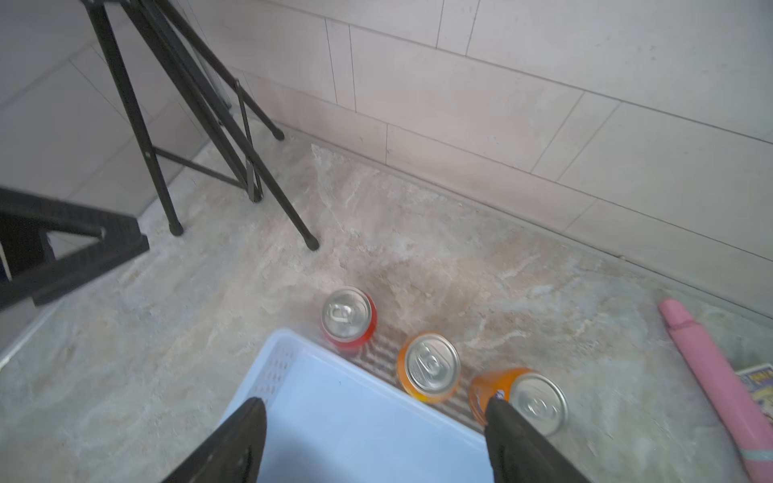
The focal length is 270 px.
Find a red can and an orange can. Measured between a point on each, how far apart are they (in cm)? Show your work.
Red can: at (347, 320), depth ≈ 28.9 cm
Orange can: at (428, 358), depth ≈ 27.1 cm
Offset in the image plane ≈ 8.8 cm
Depth offset = 28.9 - 27.1 = 1.8 cm
Total distance = sqrt(offset in the image plane^2 + depth offset^2) = sqrt(8.8^2 + 1.8^2) = 9.0 cm
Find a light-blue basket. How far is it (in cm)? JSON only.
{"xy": [350, 430], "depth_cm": 34.6}
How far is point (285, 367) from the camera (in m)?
0.356
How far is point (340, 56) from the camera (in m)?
0.362
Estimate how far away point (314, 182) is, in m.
0.513
